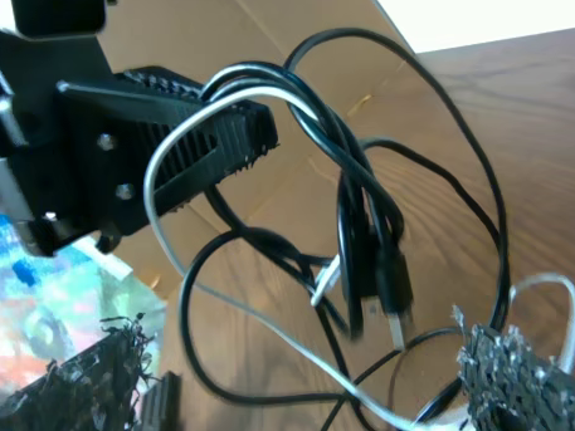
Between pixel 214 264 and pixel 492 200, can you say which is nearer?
pixel 492 200

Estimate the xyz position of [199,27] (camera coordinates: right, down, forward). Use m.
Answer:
(-0.177, -0.380, 0.822)

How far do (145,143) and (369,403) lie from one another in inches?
11.27

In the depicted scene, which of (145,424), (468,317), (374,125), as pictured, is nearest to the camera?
(468,317)

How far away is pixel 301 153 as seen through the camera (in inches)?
36.93

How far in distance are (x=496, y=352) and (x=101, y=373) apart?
0.253 ft

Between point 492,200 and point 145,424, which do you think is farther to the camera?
point 145,424

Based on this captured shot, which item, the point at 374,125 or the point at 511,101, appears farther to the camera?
the point at 374,125

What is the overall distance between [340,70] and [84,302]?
31.01 inches

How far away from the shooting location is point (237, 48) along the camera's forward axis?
2.775ft

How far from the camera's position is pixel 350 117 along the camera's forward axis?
3.007 feet

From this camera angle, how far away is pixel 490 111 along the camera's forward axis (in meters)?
0.523

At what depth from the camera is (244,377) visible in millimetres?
502

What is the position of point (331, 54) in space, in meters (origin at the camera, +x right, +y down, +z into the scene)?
(0.095, -0.349, 0.884)

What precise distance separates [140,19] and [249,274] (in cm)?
54.4

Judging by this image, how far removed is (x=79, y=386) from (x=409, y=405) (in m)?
0.298

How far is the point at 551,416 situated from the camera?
0.061 m

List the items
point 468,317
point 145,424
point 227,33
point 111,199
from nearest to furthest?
1. point 111,199
2. point 468,317
3. point 145,424
4. point 227,33

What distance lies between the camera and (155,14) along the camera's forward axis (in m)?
0.801

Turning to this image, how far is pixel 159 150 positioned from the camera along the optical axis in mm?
152

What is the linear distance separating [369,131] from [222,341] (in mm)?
463

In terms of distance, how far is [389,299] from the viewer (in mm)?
128

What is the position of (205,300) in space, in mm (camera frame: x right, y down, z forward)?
(-154, 161, 769)
